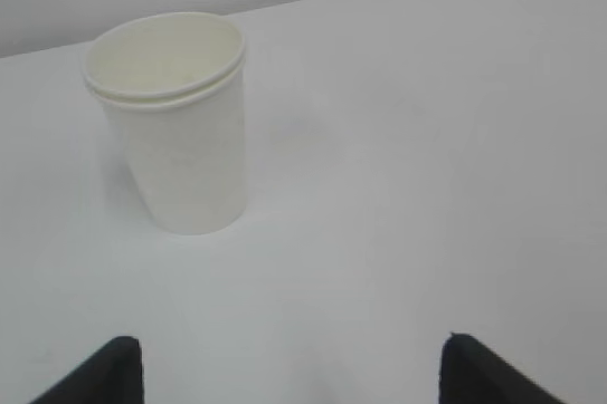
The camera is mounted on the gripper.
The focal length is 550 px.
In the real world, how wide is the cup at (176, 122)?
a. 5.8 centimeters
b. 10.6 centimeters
a. 5.8 centimeters
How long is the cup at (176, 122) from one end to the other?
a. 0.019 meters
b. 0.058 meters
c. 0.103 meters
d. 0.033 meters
c. 0.103 meters
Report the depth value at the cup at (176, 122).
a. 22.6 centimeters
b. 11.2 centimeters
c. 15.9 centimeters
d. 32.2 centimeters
a. 22.6 centimeters
